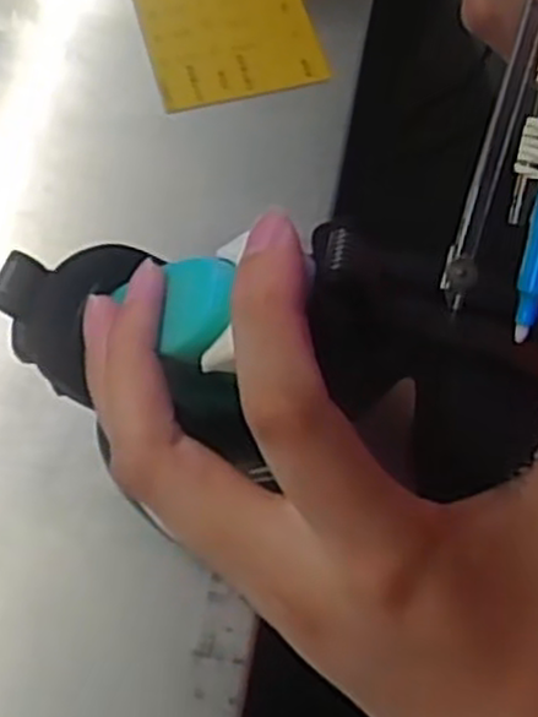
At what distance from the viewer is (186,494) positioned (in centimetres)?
20.1

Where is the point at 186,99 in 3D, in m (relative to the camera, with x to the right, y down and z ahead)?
(-0.046, -0.146, 0.488)

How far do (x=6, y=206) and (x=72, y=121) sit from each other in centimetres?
6.2

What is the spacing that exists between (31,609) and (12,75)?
0.925 ft

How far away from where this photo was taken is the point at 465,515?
0.208 meters

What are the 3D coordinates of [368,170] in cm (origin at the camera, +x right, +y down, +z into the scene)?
(8.4, -15.9, 73.7)

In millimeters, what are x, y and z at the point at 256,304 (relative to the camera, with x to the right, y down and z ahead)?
(-2, -11, 175)

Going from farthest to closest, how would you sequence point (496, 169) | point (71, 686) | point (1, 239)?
point (1, 239) → point (71, 686) → point (496, 169)

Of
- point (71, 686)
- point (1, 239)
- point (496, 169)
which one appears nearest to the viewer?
point (496, 169)

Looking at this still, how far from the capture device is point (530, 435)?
0.738 feet

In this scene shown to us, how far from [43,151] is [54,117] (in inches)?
0.90

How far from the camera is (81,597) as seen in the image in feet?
1.351

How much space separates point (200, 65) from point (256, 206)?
95mm

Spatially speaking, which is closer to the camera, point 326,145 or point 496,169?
point 496,169

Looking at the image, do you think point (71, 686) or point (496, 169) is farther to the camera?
point (71, 686)

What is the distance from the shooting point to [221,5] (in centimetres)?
50.7

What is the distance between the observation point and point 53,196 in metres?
0.465

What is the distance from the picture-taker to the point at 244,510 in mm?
201

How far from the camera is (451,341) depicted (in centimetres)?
20.5

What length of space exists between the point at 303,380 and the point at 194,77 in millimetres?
360

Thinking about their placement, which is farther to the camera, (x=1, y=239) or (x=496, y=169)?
(x=1, y=239)

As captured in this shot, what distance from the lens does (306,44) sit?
0.502 metres

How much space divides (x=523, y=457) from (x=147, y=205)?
0.294 m
